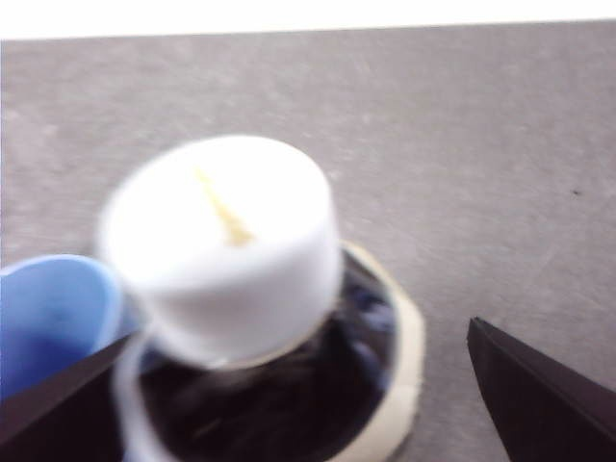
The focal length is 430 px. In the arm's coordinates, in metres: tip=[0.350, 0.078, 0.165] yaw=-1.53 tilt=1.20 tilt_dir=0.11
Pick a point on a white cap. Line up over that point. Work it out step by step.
White cap: at (218, 235)
Going straight down, the gripper lands at: (319, 333)
Offset right in the image: about -0.006 m
Offset up in the image: about -0.020 m (as if seen from straight overhead; perspective puts the point's pixel above the landing spot)
Image right, in the arm's axes = (cos(yaw), sin(yaw)) = (cos(-1.53), sin(-1.53)) = (0.041, -0.999)
Image up, in the arm's axes = (-sin(yaw), cos(yaw)) = (0.999, 0.041)
Move = offset right * image right + offset up * image up = -0.006 * (0.041, -0.999) + (-0.020) * (0.999, 0.041) = (-0.020, 0.005) m
Target = tip + move = (0.350, 0.078) + (-0.020, 0.005) = (0.330, 0.083) m
Distance to move = sqrt((-0.020)^2 + 0.005^2) = 0.021 m
Lined up to begin with (within 0.02 m)? 0.021 >= 0.02, so no
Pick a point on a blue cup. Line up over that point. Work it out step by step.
Blue cup: at (63, 313)
Going straight down, the gripper lands at: (319, 333)
Offset right in the image: about -0.134 m
Offset up in the image: about 0.057 m
Image right, in the arm's axes = (cos(yaw), sin(yaw)) = (cos(-1.53), sin(-1.53)) = (0.041, -0.999)
Image up, in the arm's axes = (-sin(yaw), cos(yaw)) = (0.999, 0.041)
Move = offset right * image right + offset up * image up = -0.134 * (0.041, -0.999) + 0.057 * (0.999, 0.041) = (0.051, 0.136) m
Target = tip + move = (0.350, 0.078) + (0.051, 0.136) = (0.401, 0.214) m
Distance to move = sqrt(0.051^2 + 0.136^2) = 0.145 m
Lined up to begin with (within 0.02 m)? 0.145 >= 0.02, so no
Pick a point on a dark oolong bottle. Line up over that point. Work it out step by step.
Dark oolong bottle: at (279, 348)
Going straight down, the gripper lands at: (319, 333)
Offset right in the image: about -0.001 m
Offset up in the image: about -0.027 m
Image right, in the arm's axes = (cos(yaw), sin(yaw)) = (cos(-1.53), sin(-1.53)) = (0.041, -0.999)
Image up, in the arm's axes = (-sin(yaw), cos(yaw)) = (0.999, 0.041)
Move = offset right * image right + offset up * image up = -0.001 * (0.041, -0.999) + (-0.027) * (0.999, 0.041) = (-0.027, 0.000) m
Target = tip + move = (0.350, 0.078) + (-0.027, 0.000) = (0.323, 0.078) m
Distance to move = sqrt((-0.027)^2 + 0.000^2) = 0.027 m
Lined up to begin with (within 0.02 m)? 0.027 >= 0.02, so no
